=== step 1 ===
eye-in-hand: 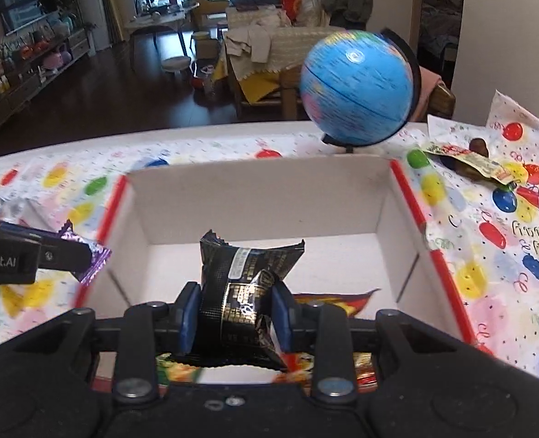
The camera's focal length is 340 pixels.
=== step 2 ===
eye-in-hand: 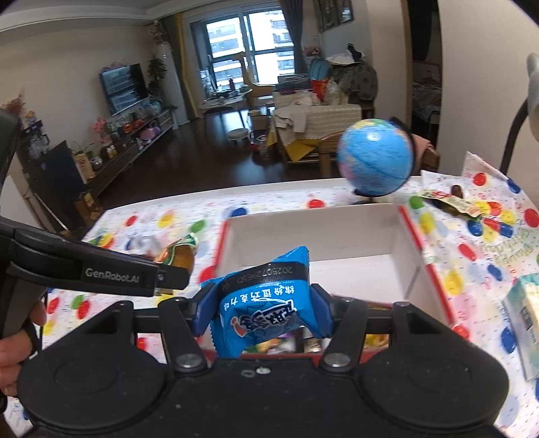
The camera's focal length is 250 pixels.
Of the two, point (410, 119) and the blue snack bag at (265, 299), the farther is point (410, 119).
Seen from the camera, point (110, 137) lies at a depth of 2.75 m.
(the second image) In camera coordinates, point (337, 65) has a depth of 1.72 m.
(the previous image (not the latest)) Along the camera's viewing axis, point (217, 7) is 3.77 m out.
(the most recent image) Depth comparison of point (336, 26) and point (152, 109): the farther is point (152, 109).
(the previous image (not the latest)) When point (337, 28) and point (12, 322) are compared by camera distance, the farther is point (337, 28).
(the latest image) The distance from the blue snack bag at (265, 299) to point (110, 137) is 3.58 m.
